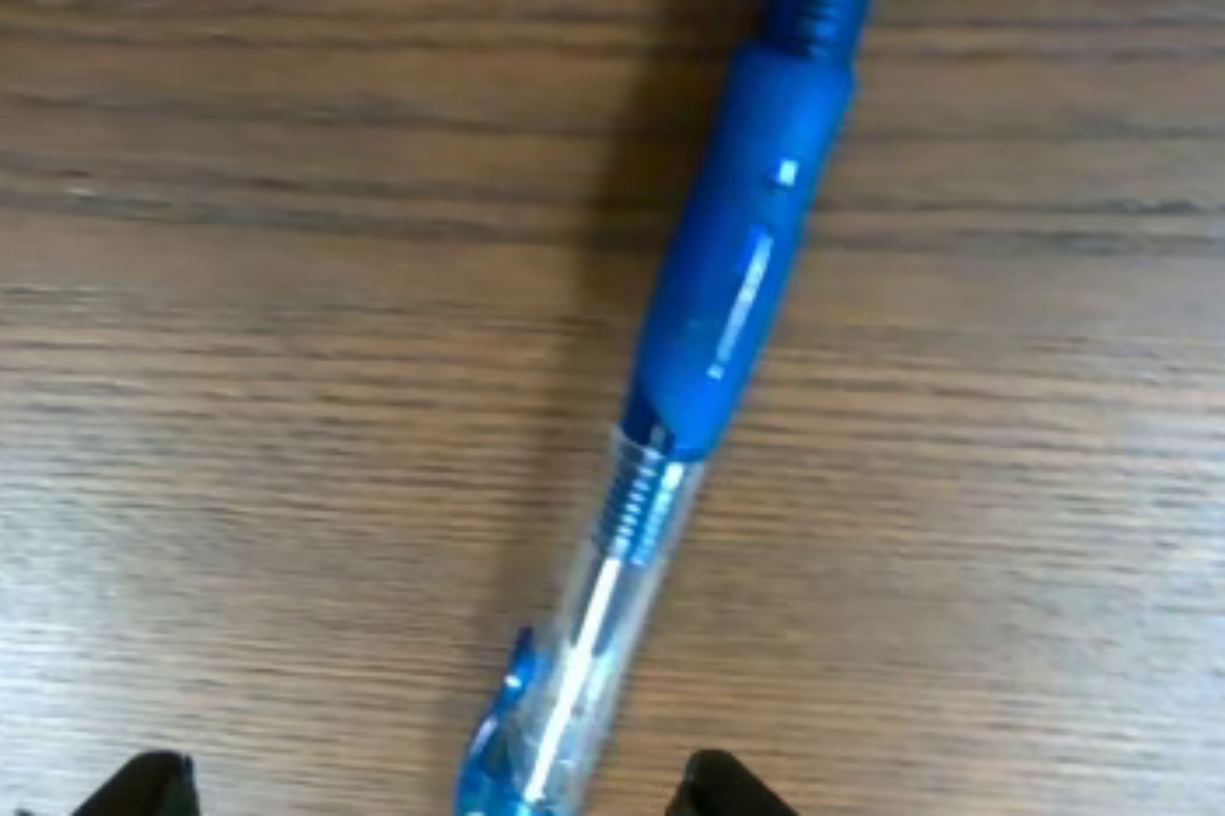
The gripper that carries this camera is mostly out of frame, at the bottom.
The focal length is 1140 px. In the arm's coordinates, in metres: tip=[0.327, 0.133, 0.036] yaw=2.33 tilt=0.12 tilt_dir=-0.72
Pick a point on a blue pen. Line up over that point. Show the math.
Blue pen: pixel (540, 737)
Going straight down, the gripper lands at: (494, 514)
Error right in the image ≈ 0.006 m
Error up in the image ≈ -0.028 m
Image right, in the arm's axes = (cos(yaw), sin(yaw)) = (cos(2.33), sin(2.33)) = (-0.688, 0.725)
Image up, in the arm's axes = (-sin(yaw), cos(yaw)) = (-0.725, -0.688)
Move = error right * image right + error up * image up = 0.006 * (-0.688, 0.725) + (-0.028) * (-0.725, -0.688) = (0.016, 0.024) m
New position = tip + move = (0.327, 0.133) + (0.016, 0.024) = (0.343, 0.157) m
Length of the move = sqrt(0.016^2 + 0.024^2) = 0.029 m
Lined up before the move (within 0.02 m)? 0.029 >= 0.02, so no
